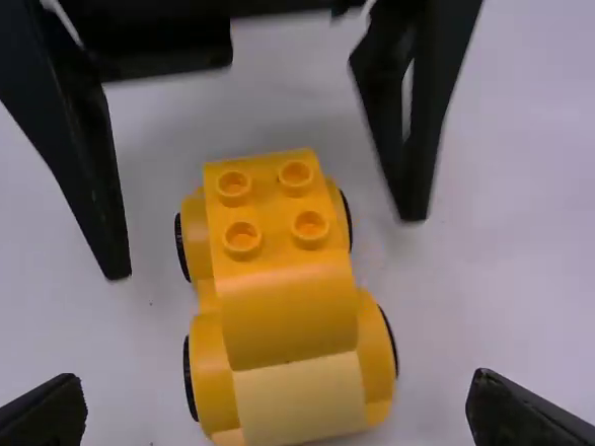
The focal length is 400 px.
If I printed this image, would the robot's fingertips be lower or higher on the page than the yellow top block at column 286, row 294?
lower
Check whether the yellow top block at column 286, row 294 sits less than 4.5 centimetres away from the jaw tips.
yes
